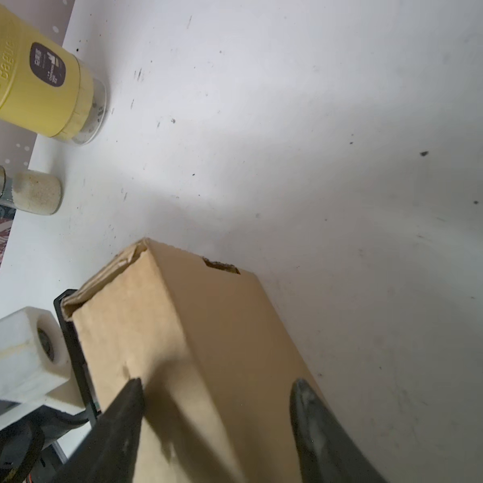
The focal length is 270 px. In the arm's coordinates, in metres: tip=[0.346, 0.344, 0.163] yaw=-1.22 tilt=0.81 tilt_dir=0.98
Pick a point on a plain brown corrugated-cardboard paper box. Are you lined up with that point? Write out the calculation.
Plain brown corrugated-cardboard paper box: at (175, 317)
Where the gripper would land if lowered vertically: (215, 392)
Offset right in the image: about -0.013 m
Offset up in the image: about 0.024 m
Image right, in the arm's axes = (cos(yaw), sin(yaw)) = (cos(-1.22), sin(-1.22)) = (0.344, -0.939)
Image up, in the arm's axes = (-sin(yaw), cos(yaw)) = (0.939, 0.344)
Move = offset right * image right + offset up * image up = -0.013 * (0.344, -0.939) + 0.024 * (0.939, 0.344) = (0.018, 0.020) m
Goal = tip + move = (0.346, 0.344) + (0.018, 0.020) = (0.364, 0.364) m
Length of the move = sqrt(0.018^2 + 0.020^2) = 0.027 m
Lined up (within 0.02 m)? 0.027 >= 0.02, so no
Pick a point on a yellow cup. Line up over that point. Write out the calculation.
Yellow cup: at (19, 79)
Where the gripper would land if lowered vertically: (215, 392)
Offset right in the image: about -0.272 m
Offset up in the image: about 0.243 m
Image right, in the arm's axes = (cos(yaw), sin(yaw)) = (cos(-1.22), sin(-1.22)) = (0.344, -0.939)
Image up, in the arm's axes = (-sin(yaw), cos(yaw)) = (0.939, 0.344)
Move = offset right * image right + offset up * image up = -0.272 * (0.344, -0.939) + 0.243 * (0.939, 0.344) = (0.135, 0.339) m
Goal = tip + move = (0.346, 0.344) + (0.135, 0.339) = (0.481, 0.683) m
Length of the move = sqrt(0.135^2 + 0.339^2) = 0.365 m
Lined up before moving (within 0.02 m)? 0.365 >= 0.02, so no
